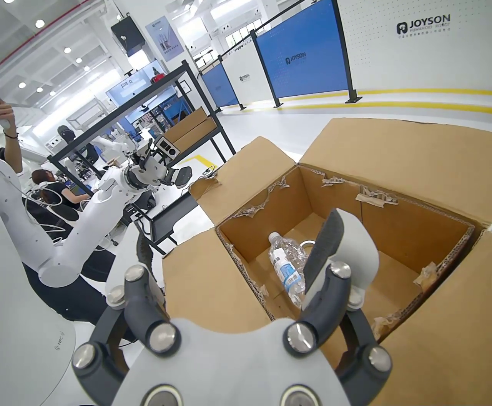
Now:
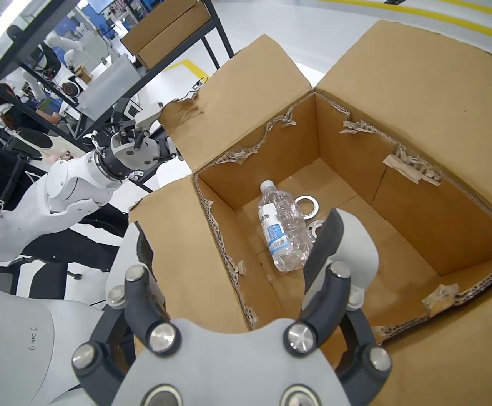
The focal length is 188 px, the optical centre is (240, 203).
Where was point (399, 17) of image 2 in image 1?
[355, 111]
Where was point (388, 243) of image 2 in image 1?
hidden
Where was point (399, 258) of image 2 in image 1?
hidden
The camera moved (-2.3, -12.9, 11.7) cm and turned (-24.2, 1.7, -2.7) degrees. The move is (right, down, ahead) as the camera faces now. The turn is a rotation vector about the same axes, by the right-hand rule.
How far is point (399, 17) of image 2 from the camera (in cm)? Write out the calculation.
Same point in image 1: (355, 111)
Lens distortion: too large to triangulate
Depth by eye ~ 125.7 cm
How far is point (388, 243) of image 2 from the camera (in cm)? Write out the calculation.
Same point in image 1: hidden, so can't triangulate
Depth by eye ~ 28.6 cm
